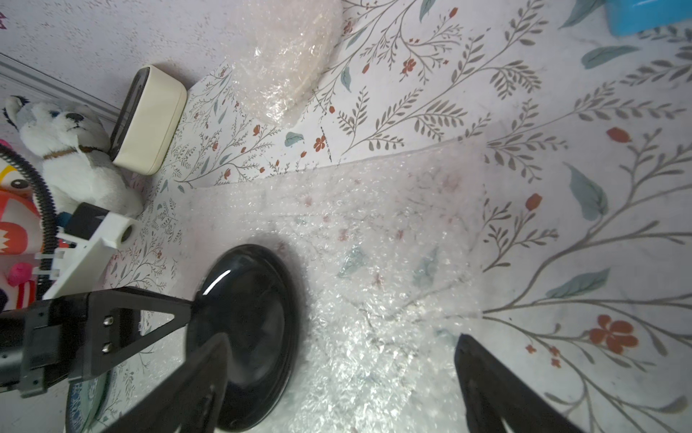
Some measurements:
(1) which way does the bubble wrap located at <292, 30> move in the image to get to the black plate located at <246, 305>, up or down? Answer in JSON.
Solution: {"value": "down"}
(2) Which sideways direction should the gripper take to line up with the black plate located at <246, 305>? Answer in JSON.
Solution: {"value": "left"}
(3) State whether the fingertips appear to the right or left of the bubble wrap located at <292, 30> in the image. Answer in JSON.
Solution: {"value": "right"}
